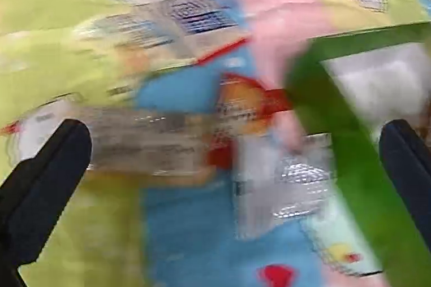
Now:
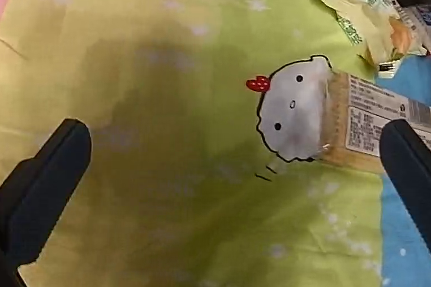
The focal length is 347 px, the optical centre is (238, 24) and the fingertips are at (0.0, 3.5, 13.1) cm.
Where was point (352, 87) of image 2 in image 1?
[86, 115]
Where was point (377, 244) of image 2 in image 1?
[134, 251]
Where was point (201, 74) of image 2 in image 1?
out of view
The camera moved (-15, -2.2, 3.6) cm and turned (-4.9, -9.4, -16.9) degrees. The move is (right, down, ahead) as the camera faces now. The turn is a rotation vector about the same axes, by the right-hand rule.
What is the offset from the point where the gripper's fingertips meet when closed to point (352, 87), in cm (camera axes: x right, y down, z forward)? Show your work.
Match in image 1: (86, 115)
Lens distortion: too large to triangulate
Depth by eye: about 20.4 cm
Right of the camera: about 7.0 cm
Down from the camera: about 3.9 cm
Offset = (right, down, depth) - fingertips = (7.0, 3.9, 20.4) - (0.0, 3.5, 13.1) = (7.0, 0.4, 7.3) cm
Between the fingers? no
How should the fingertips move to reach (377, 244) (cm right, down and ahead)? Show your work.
Match in image 1: (134, 251)
Lens distortion: too large to triangulate
Depth by eye: about 16.4 cm
Right of the camera: about 8.2 cm
Down from the camera: about 13.2 cm
Offset = (right, down, depth) - fingertips = (8.2, 13.2, 16.4) - (0.0, 3.5, 13.1) = (8.2, 9.7, 3.3) cm
Between the fingers? no
